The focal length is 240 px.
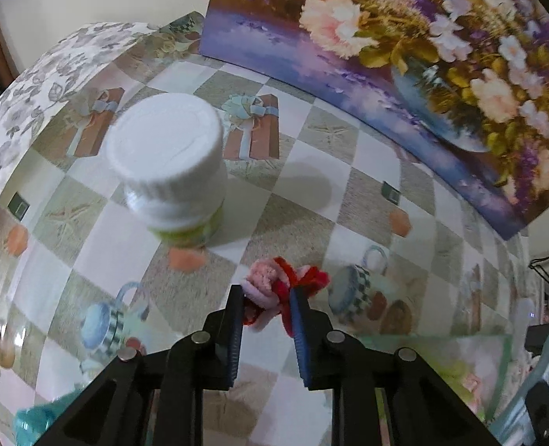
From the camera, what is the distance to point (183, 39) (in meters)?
0.249

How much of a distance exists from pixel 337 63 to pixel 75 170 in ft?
0.956

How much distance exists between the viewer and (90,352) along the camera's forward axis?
0.122 metres

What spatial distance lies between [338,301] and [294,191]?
101 millimetres

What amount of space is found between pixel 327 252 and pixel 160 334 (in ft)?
0.481

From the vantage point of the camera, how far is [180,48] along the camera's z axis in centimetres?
24.5

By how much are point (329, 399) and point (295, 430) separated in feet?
0.128

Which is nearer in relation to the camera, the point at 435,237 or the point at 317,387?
the point at 317,387

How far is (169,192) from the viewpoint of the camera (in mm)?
84

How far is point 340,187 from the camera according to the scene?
0.719 feet

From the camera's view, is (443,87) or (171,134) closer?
(171,134)

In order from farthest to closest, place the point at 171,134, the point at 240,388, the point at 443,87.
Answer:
the point at 443,87 > the point at 240,388 > the point at 171,134

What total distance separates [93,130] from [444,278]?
0.406 m

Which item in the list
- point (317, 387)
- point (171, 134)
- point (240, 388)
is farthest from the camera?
point (240, 388)

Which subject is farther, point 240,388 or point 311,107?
point 311,107

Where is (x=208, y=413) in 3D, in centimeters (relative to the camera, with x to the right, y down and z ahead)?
(-4.7, 14.0, 13.1)

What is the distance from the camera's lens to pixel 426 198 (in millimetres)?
247

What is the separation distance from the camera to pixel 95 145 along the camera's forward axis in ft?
0.574

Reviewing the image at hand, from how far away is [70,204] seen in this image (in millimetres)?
153

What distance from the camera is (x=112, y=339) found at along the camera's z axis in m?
0.132

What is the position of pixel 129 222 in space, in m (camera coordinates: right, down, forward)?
(-0.115, -0.001, 0.165)

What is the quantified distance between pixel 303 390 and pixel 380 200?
0.188m

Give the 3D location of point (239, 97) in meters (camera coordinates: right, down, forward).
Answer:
(-0.037, -0.137, 0.234)
